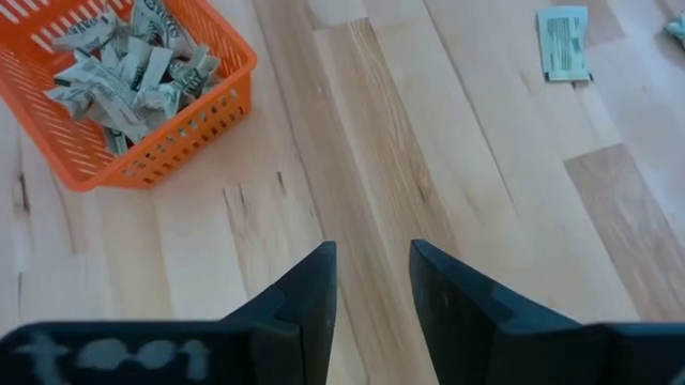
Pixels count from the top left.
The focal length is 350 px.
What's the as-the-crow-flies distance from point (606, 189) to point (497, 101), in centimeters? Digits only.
9.1
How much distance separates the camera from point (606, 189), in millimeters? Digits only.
223
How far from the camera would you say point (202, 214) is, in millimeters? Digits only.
219
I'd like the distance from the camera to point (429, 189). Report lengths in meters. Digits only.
0.223
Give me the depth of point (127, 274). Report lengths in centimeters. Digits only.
20.9
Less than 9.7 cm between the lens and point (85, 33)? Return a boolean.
false
